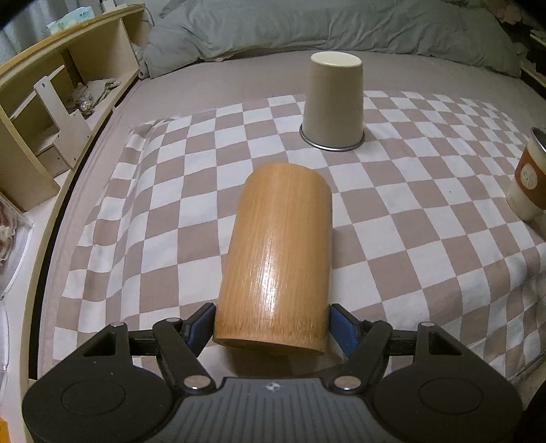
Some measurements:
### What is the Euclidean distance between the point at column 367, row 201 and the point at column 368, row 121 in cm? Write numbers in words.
Fifteen centimetres

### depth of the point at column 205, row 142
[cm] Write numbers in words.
Thirty centimetres

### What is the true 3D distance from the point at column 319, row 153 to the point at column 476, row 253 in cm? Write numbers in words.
Twenty centimetres

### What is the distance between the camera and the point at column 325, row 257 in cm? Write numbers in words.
Fourteen centimetres

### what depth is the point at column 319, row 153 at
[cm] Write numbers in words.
Twenty-seven centimetres

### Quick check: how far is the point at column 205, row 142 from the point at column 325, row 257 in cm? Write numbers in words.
Twenty-four centimetres

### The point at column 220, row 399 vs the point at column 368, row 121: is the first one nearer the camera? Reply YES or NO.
YES

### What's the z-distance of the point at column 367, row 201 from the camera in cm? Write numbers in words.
Twenty-three centimetres

